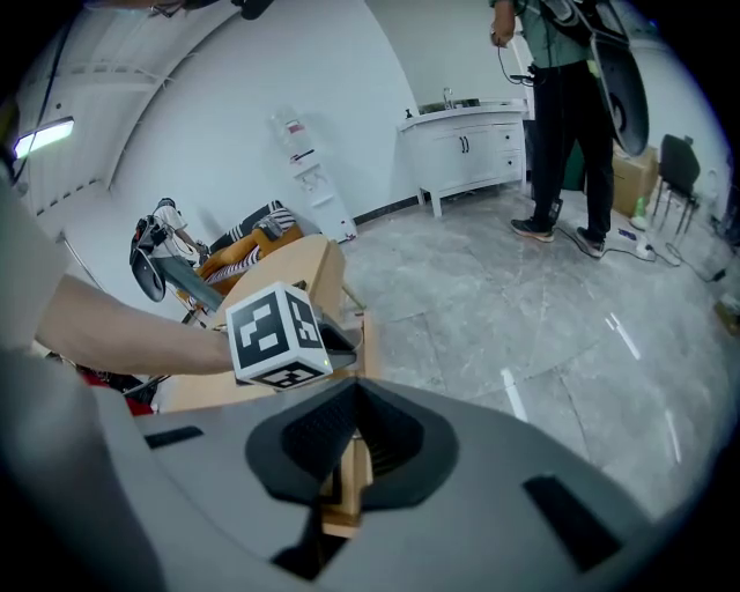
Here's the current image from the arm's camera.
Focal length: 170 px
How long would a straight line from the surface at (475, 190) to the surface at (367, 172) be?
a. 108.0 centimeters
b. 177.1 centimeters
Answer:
a.
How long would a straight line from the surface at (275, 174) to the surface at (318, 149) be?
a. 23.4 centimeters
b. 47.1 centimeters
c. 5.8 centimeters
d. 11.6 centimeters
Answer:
b.
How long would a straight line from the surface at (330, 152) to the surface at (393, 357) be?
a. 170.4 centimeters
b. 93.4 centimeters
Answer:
a.
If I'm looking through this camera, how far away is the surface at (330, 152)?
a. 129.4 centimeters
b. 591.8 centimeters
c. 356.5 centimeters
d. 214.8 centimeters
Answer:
a.
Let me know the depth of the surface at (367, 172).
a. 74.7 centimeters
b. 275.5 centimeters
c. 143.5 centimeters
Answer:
c.
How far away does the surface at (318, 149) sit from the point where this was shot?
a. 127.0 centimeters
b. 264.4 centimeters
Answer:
a.
